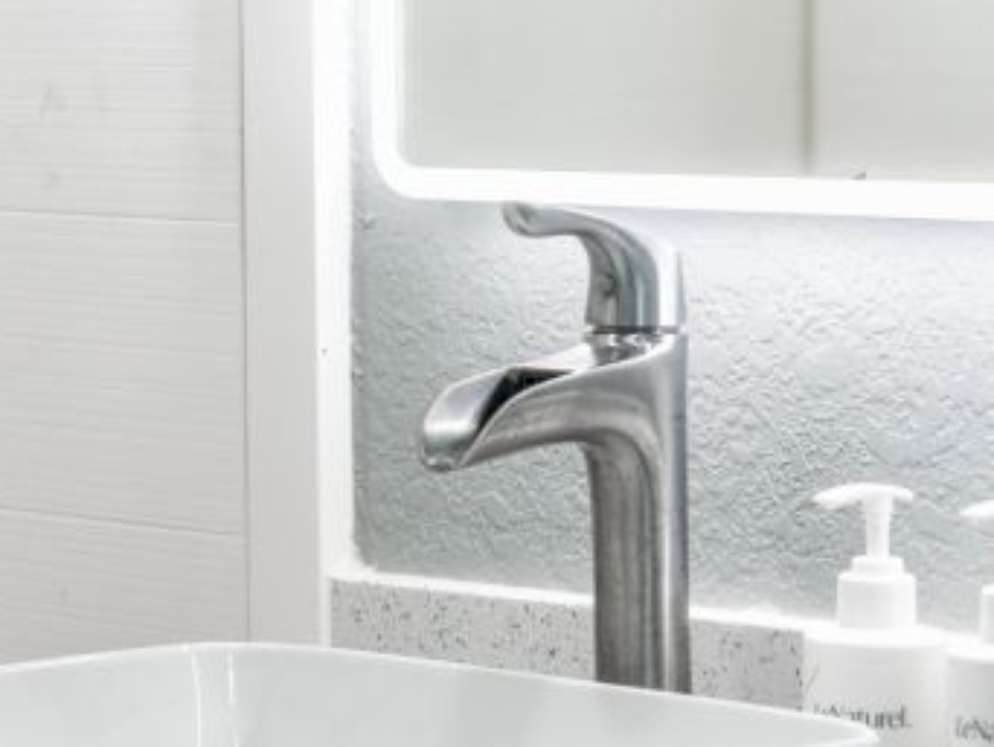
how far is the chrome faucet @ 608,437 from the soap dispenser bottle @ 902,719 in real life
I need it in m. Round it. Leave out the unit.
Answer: 0.2
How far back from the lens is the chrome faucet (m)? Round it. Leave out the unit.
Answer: 2.1
